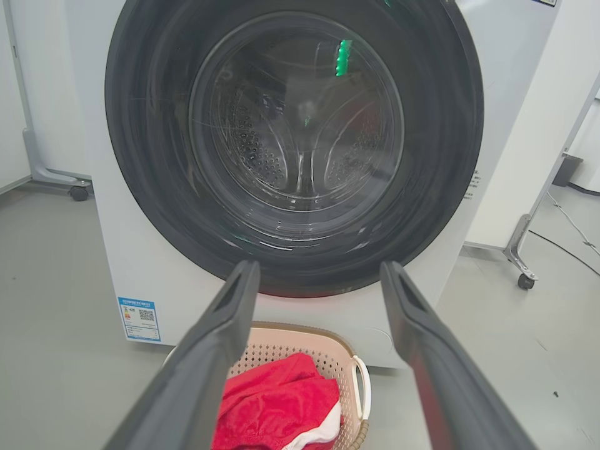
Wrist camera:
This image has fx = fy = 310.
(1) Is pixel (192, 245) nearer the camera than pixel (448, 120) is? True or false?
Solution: False.
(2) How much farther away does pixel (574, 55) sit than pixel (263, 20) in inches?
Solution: 16.4
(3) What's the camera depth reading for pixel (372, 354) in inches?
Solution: 23.0
